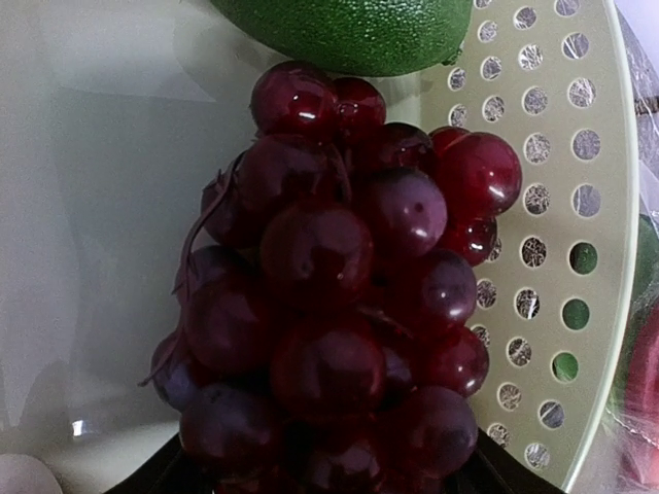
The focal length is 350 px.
[request] Estimate depth: the green round fruit at 350,31. (in centimetres) No need to be exact. Reply in plain English.
[reply] The distance between the camera and the green round fruit at 350,31 comes out to 7 cm.
[request] Find the distance between the point at 261,282 and the camera. (in centimetres) No need to be exact. Reply in plain English.
[reply] The scene depth at the point at 261,282 is 6 cm.
[request] Please report the distance between the lens and the point at 107,186. (in centimetres) No need to be exact. Reply in plain English.
[reply] The distance from the camera to the point at 107,186 is 9 cm.
[request] What's the z-distance of the point at 532,342 from the camera? (in centimetres) No need to be exact. Reply in plain English.
[reply] From the lens, the point at 532,342 is about 9 cm away.
[request] Tell me the distance between the point at 110,363 and the point at 498,23. (in centimetres) No need to be exact. Reply in plain English.
[reply] Between the point at 110,363 and the point at 498,23, the distance is 16 cm.
[request] From the camera, how far is the point at 58,171? (in centimetres) No need to be exact. Reply in plain English.
[reply] The point at 58,171 appears at a camera distance of 8 cm.
[request] Distance of the point at 498,23 from camera < 20 cm?
[reply] Yes.
[request] How far is the point at 27,386 from me, looking through this camera? (in centimetres) No need to be exact. Reply in plain English.
[reply] The distance from the camera to the point at 27,386 is 8 cm.
